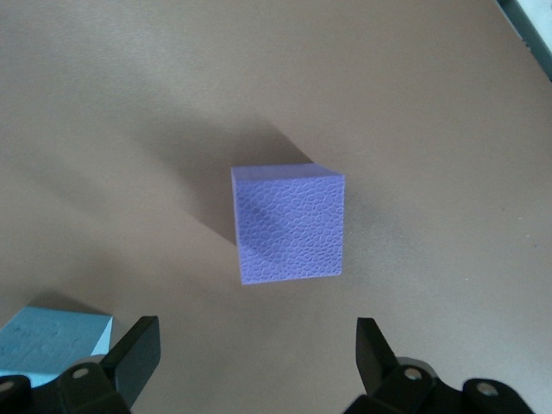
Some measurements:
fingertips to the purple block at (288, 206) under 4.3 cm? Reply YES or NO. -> NO
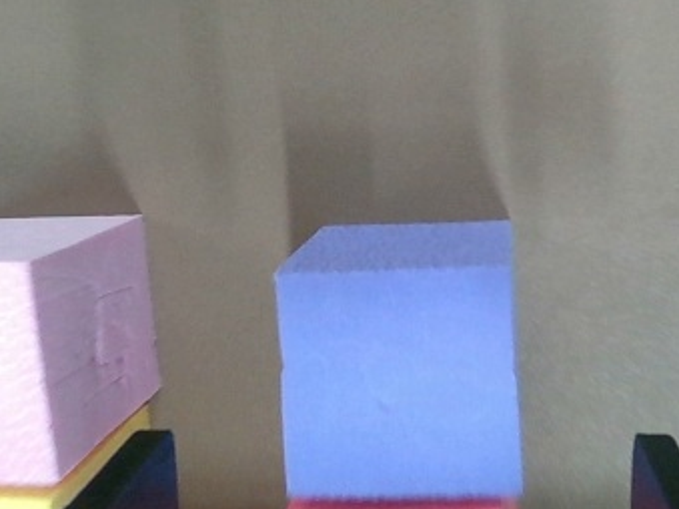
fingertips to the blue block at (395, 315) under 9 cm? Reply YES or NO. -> YES
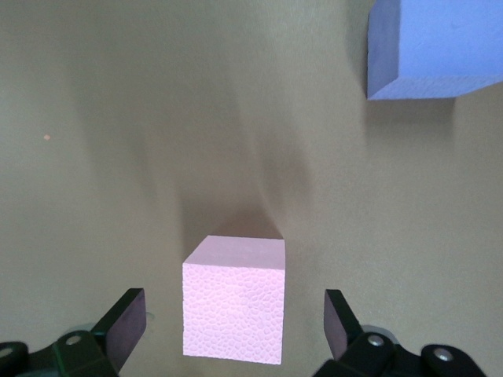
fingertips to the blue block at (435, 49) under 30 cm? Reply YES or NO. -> YES
